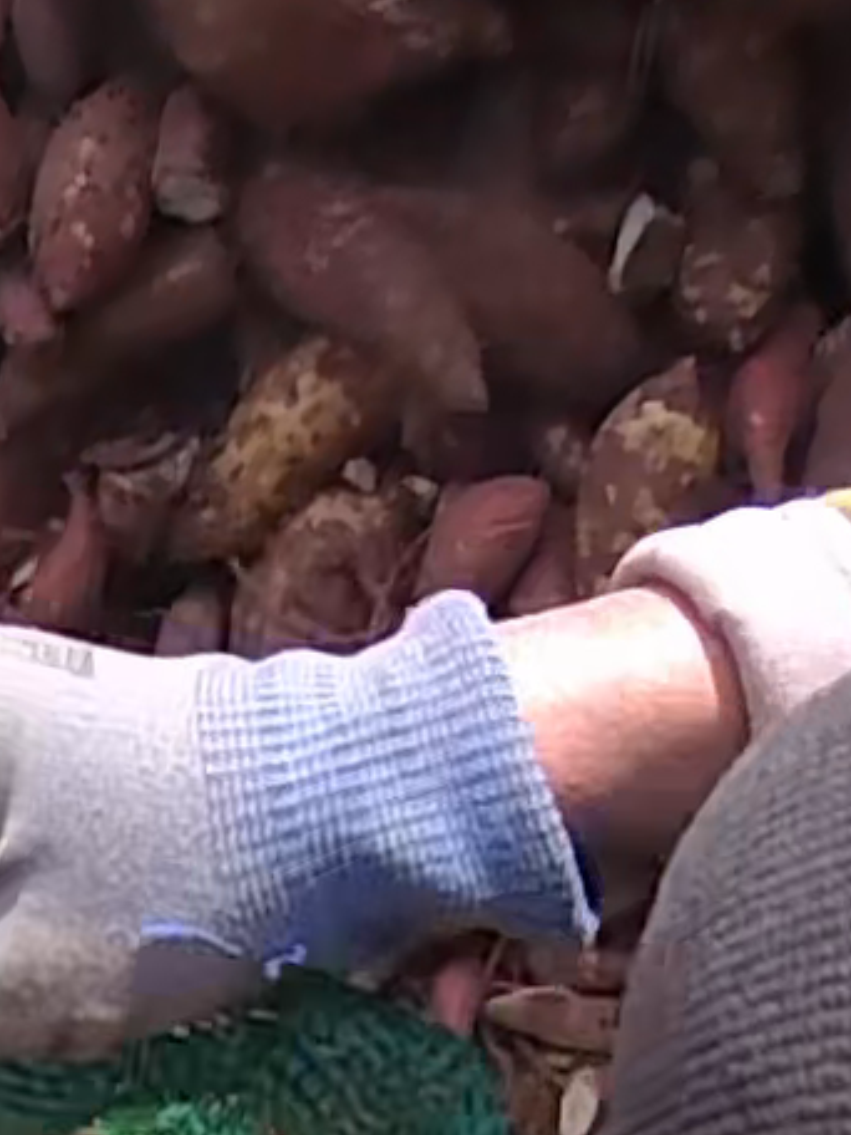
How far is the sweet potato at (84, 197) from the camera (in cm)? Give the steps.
Endpoints: (111, 81), (74, 313)
Real size ≈ 8.7 cm
Size in the image = √((111 - 74)² + (313 - 81)²) = 235 px
Focal length ≈ 1610 px
Distance = focal length × real size / size in the image = 1610 × 8.7 / 235 = 59.6 cm
